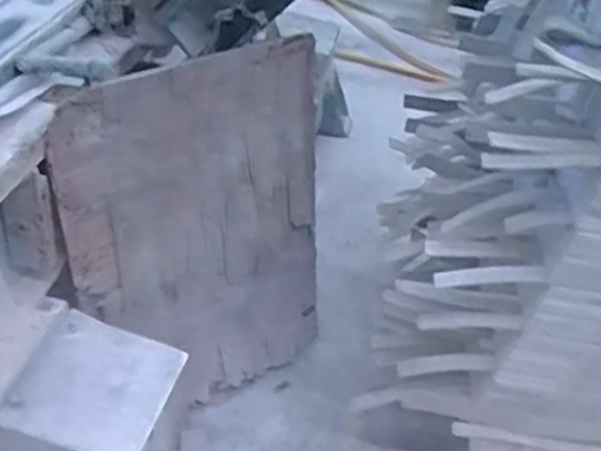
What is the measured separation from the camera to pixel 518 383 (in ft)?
4.310

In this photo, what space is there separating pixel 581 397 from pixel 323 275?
930 mm

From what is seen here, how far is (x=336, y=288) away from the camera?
82.20 inches

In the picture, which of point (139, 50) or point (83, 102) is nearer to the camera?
point (83, 102)

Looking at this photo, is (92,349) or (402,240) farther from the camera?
(402,240)

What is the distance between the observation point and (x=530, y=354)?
50.20 inches

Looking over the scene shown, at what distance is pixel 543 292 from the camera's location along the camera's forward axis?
3.936ft

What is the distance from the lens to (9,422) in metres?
1.157

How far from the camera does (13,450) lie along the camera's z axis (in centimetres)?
118.4

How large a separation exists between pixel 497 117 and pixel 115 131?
2.209 feet

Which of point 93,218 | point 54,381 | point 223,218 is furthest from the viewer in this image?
point 223,218

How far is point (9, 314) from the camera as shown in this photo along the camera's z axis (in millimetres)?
1293

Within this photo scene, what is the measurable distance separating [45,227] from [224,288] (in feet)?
1.423

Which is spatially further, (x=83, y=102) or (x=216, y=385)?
(x=216, y=385)

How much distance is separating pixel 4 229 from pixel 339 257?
118.8cm

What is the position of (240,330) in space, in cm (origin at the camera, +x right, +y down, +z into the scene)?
(-13.4, 23.2, 170.2)

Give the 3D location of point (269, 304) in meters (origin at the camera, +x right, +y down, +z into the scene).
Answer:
(-0.071, 0.178, 1.739)

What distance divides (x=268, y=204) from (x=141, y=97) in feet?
1.294

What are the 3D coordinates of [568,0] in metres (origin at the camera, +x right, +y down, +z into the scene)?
(0.442, -0.371, 1.277)

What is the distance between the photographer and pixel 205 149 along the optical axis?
1.479m

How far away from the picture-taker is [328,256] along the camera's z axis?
2.283 meters

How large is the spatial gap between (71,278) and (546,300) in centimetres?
83.7

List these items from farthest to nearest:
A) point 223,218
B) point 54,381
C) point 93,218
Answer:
point 223,218 > point 93,218 > point 54,381
